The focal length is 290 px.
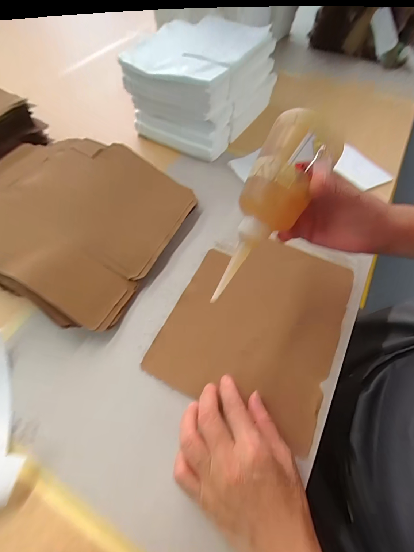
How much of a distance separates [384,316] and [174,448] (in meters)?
0.39

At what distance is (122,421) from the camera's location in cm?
30.1

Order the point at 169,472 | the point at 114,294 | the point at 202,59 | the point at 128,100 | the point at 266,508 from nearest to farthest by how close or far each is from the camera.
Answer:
the point at 266,508, the point at 169,472, the point at 114,294, the point at 202,59, the point at 128,100

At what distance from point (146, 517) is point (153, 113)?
0.57 m

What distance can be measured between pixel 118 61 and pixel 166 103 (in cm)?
9.0

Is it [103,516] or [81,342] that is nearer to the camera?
[103,516]

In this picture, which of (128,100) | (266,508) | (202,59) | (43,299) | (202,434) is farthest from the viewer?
(128,100)

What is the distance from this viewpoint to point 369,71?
73.4 cm

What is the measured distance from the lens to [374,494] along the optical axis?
0.30 m

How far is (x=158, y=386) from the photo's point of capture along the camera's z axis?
0.32 meters

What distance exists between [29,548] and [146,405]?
0.458ft

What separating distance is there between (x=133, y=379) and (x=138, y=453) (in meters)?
0.07

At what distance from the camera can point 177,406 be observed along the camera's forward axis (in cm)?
30.7

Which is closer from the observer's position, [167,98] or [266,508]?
[266,508]

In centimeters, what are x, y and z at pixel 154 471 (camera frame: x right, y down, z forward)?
(-5.1, 19.0, 28.1)

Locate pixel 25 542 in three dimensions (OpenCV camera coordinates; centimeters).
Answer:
(-15.3, 22.5, 24.4)

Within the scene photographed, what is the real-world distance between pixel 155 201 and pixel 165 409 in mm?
315

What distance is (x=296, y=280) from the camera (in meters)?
0.39

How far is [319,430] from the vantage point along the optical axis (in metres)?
0.29

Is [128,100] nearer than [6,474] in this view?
No

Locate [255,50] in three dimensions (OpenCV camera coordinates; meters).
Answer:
(0.082, -0.381, 0.489)

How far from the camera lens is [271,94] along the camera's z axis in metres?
0.61

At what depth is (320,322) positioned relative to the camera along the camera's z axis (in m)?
0.38
